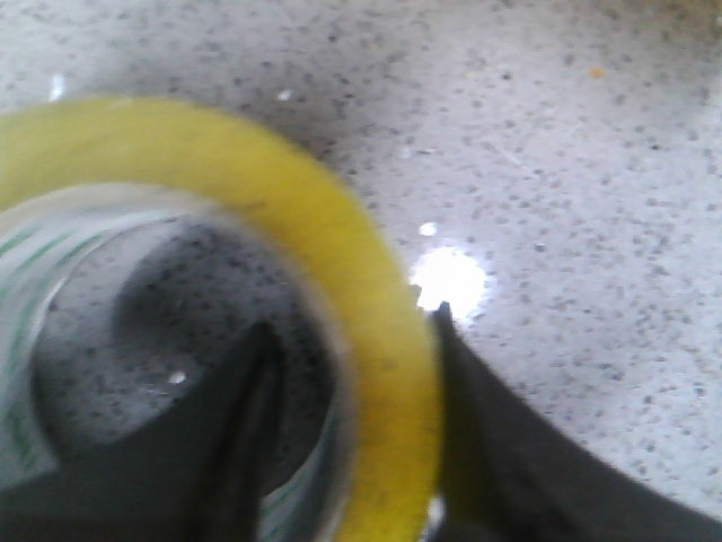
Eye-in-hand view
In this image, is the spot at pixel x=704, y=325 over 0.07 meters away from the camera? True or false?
true
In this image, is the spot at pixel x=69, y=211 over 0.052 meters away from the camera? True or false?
true
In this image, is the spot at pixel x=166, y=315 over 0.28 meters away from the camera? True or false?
false
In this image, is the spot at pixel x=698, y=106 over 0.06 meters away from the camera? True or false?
true
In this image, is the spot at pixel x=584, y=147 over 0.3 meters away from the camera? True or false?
false
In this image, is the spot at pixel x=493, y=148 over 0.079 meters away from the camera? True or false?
true
